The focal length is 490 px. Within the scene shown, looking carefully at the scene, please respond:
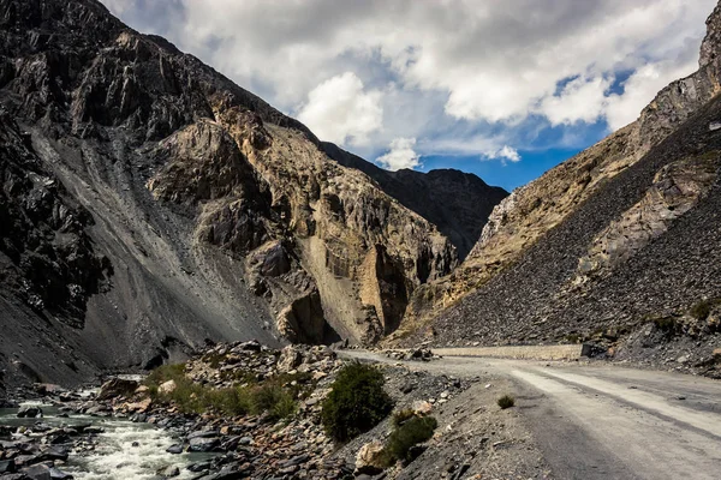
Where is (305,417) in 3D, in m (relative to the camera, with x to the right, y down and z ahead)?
(-2.51, 8.15, 22.75)

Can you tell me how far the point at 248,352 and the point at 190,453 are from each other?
1625 cm

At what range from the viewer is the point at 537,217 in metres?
68.9

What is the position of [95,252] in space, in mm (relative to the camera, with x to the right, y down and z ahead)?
(-39613, 1886, 74000)

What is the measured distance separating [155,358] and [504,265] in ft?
148

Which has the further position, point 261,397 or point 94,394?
point 94,394

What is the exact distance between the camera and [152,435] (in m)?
25.5

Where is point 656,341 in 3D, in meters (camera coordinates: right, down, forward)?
(13.43, 4.60, 22.44)

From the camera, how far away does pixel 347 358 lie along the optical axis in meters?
31.9

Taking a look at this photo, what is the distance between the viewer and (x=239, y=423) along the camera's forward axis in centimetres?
2564

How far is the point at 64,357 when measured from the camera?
1951 inches

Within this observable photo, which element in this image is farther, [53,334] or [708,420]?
[53,334]

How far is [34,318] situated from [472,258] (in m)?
54.0

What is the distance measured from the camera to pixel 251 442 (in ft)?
72.9

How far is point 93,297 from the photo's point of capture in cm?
6769

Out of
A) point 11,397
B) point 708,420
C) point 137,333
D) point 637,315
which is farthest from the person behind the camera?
point 137,333

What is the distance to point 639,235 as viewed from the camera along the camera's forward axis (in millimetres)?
38281

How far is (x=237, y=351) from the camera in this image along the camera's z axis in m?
38.4

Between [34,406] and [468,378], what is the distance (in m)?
29.3

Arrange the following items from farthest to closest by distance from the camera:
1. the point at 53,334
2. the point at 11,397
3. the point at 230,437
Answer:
1. the point at 53,334
2. the point at 11,397
3. the point at 230,437

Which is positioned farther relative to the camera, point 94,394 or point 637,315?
point 94,394

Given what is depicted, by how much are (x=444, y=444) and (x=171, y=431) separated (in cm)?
1928

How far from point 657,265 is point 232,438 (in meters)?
28.2
